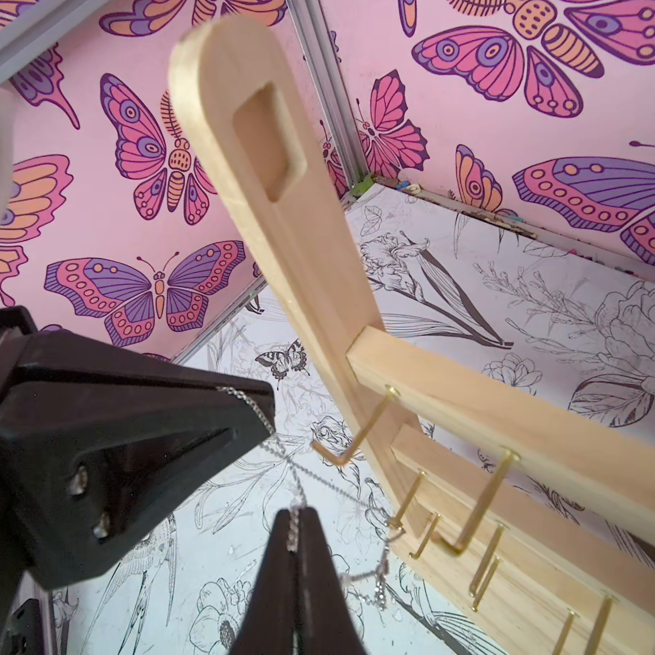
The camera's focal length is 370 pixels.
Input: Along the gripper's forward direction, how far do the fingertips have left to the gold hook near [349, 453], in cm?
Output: about 5.1 centimetres
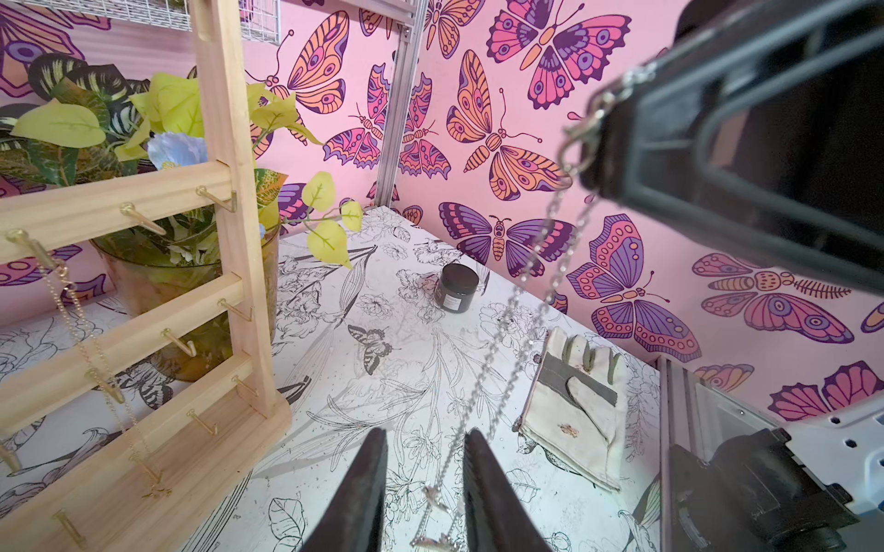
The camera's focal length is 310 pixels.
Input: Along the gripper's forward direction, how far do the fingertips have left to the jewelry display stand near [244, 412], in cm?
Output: about 17.6 centimetres
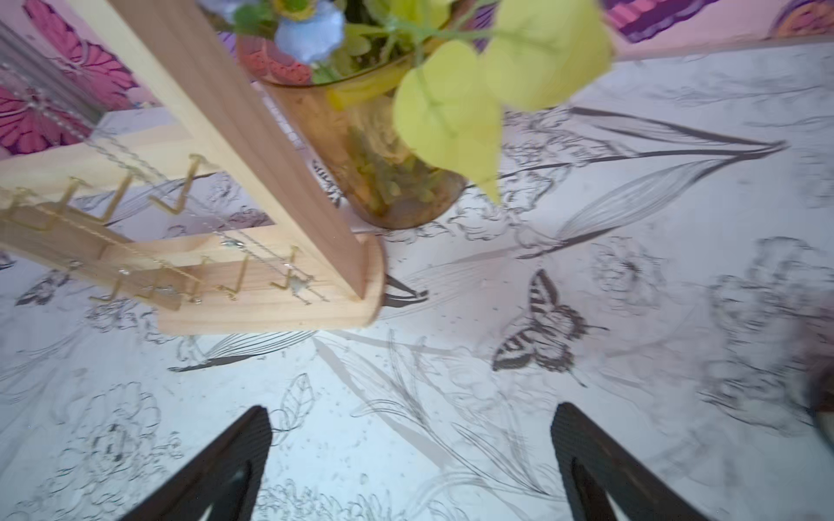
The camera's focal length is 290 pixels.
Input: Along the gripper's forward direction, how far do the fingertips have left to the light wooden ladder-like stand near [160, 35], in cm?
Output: about 5.2 centimetres
